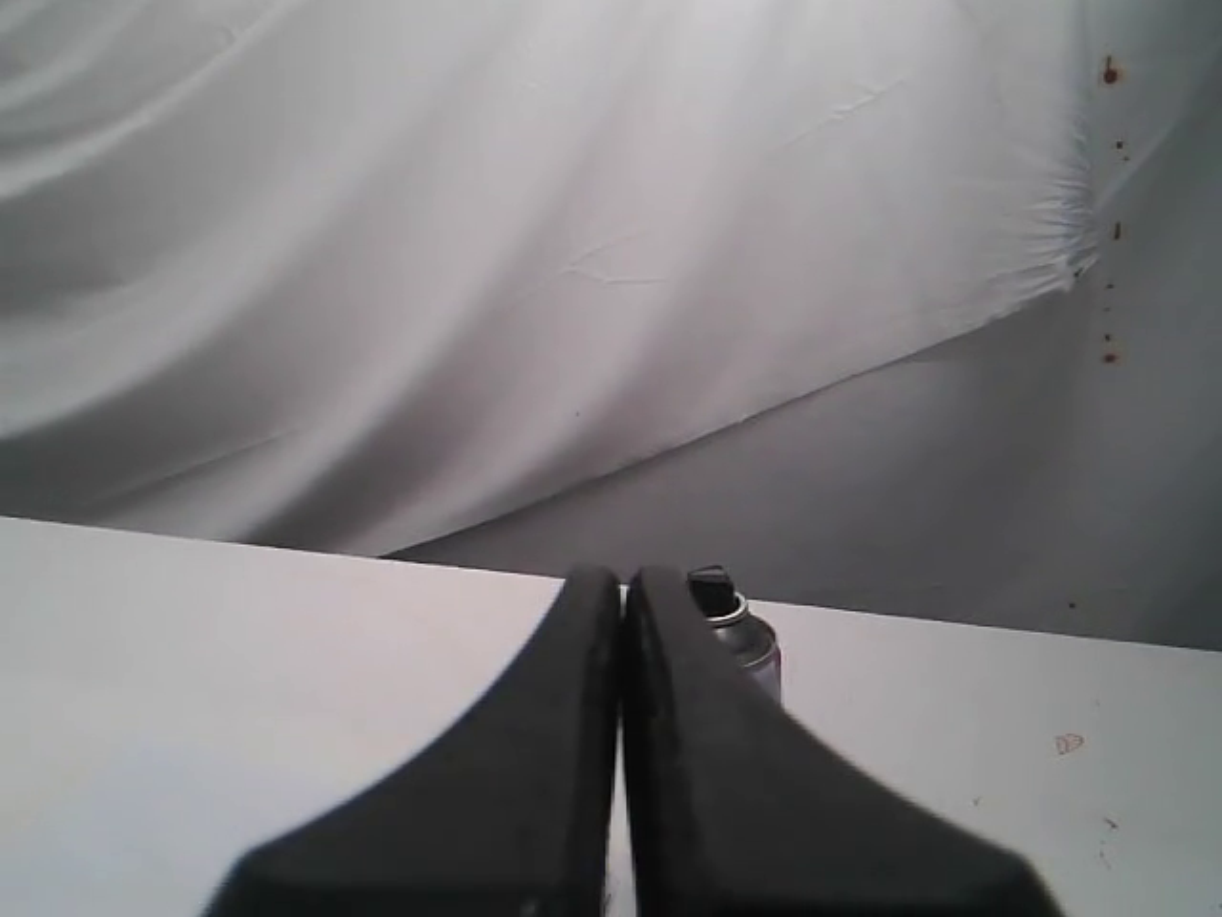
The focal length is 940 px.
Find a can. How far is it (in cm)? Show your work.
Pixel: (755, 648)
Endpoints: (693, 569), (780, 675)
Span in the image = √((780 - 693)² + (675 - 569)²) = 137 px
Actual span ≈ 6.0 cm
Distance from the camera = focal length × actual span / span in the image = 940 × 6.0 / 137 = 41.2 cm
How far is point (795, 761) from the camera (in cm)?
7.7
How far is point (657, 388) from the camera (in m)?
1.019
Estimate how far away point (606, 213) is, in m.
0.977
